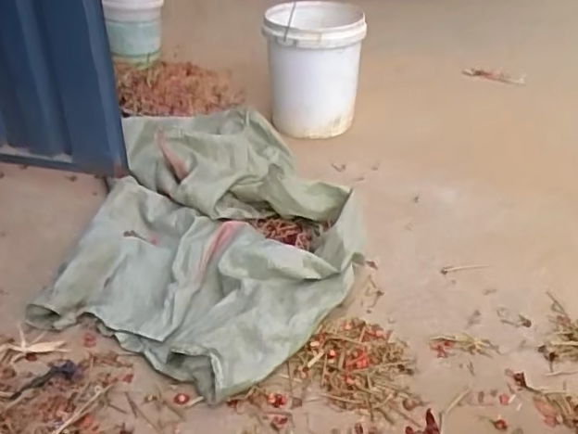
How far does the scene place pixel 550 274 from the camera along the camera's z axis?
1.313 meters

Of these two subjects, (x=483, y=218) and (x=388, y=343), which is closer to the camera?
(x=388, y=343)

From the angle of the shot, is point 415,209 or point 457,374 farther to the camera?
point 415,209

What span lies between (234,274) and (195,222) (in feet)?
0.599

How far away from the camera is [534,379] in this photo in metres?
1.067

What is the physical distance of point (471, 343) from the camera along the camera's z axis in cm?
113.0

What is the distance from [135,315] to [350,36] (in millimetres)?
989

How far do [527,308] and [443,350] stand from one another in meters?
0.230

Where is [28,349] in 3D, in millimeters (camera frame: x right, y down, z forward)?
(-476, 241, 1087)

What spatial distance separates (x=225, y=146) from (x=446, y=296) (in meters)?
0.615

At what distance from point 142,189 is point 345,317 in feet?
1.809

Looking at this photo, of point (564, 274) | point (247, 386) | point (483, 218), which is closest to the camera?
point (247, 386)

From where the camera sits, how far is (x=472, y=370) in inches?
42.51

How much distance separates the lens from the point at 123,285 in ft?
3.938

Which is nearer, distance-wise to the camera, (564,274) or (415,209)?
(564,274)

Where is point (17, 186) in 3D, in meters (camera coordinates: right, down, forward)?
(-0.734, -0.081, 1.606)

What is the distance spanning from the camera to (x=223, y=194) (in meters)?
1.361

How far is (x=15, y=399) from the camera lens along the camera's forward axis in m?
0.996

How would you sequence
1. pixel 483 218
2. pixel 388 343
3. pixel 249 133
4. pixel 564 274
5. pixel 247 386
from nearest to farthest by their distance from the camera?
pixel 247 386
pixel 388 343
pixel 564 274
pixel 483 218
pixel 249 133

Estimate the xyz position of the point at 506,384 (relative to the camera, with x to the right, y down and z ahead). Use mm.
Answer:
(386, 297, 1056)

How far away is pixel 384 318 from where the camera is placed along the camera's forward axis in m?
1.191

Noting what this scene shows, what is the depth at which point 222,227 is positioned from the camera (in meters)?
1.301

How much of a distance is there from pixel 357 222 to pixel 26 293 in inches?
27.79
